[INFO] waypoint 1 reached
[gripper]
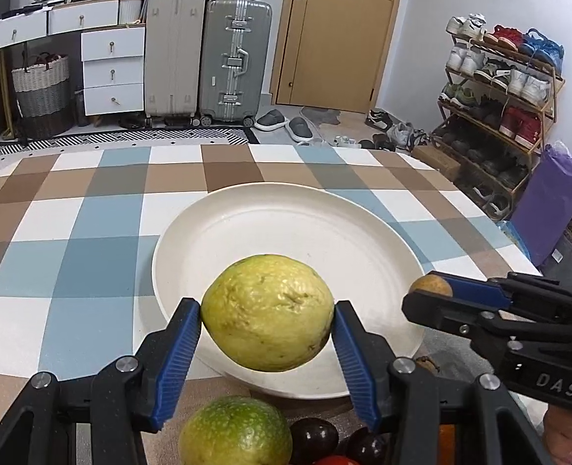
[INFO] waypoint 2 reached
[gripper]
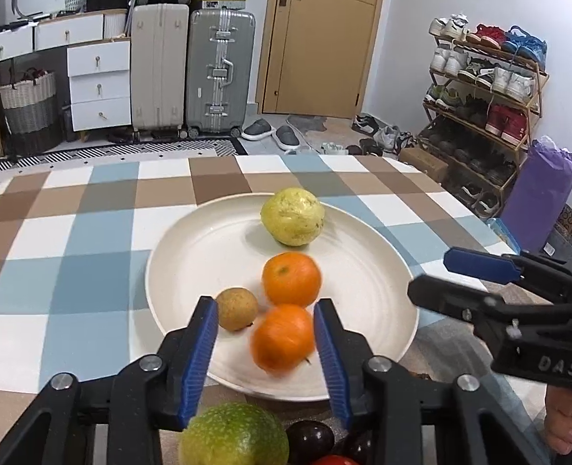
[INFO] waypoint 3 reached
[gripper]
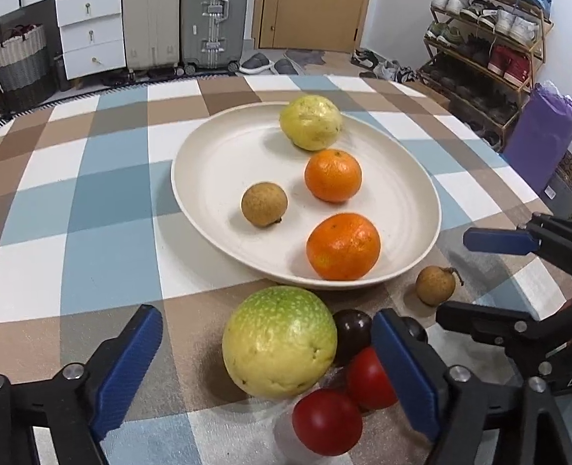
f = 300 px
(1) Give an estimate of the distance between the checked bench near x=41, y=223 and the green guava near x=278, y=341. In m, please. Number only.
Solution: 0.200
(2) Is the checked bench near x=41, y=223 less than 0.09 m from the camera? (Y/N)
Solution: N
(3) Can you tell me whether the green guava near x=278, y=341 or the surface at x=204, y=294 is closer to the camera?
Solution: green guava near x=278, y=341
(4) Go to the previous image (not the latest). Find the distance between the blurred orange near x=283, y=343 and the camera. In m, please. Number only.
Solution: 0.155
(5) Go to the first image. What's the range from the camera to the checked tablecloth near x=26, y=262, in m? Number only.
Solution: 0.184
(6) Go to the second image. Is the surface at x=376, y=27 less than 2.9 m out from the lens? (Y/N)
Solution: Y
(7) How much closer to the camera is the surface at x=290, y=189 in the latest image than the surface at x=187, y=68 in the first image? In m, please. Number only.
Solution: 1.157
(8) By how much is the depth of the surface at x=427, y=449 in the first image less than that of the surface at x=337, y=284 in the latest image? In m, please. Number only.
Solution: 0.110
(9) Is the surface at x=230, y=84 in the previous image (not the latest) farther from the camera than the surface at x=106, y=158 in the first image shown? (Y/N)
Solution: Y
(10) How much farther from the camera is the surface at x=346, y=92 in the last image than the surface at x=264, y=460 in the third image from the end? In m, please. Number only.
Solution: 0.309
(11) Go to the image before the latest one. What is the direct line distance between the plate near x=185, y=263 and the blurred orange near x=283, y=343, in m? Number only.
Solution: 0.117
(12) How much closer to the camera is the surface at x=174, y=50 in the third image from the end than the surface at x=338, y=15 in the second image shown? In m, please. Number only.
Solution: 0.640
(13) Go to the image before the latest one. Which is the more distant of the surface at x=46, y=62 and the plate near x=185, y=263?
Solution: surface at x=46, y=62
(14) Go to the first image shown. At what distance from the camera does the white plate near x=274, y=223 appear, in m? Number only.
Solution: 0.276
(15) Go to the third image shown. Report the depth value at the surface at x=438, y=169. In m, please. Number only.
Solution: 0.306
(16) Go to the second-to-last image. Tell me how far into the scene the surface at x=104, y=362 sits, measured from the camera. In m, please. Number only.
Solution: 0.156
